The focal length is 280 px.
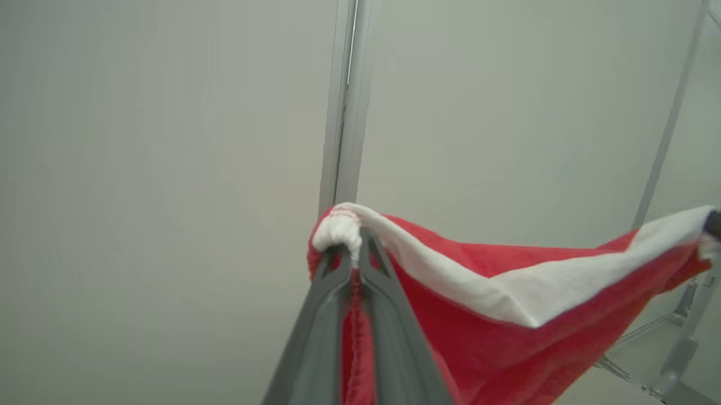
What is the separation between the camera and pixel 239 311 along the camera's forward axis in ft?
1.72

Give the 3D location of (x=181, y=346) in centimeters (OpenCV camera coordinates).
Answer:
(-32.7, 24.3, 49.7)

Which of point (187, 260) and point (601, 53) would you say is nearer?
point (187, 260)

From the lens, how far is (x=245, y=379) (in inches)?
22.51

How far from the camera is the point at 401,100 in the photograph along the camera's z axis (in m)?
0.51

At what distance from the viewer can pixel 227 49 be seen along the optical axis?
0.39 m

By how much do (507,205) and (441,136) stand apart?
28.0cm

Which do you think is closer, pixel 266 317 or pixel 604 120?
pixel 266 317

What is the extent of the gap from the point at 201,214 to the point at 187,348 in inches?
10.38

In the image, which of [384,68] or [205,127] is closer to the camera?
[205,127]

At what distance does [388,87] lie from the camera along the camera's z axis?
490 millimetres

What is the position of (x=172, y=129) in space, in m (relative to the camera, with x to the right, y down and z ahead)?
(-0.274, -0.125, 0.397)

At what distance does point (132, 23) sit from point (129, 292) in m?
0.40

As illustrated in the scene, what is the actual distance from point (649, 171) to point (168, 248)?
1.23 metres

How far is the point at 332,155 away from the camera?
1.627ft

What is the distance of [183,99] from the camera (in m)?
0.39

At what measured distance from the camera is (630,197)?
79.2 centimetres
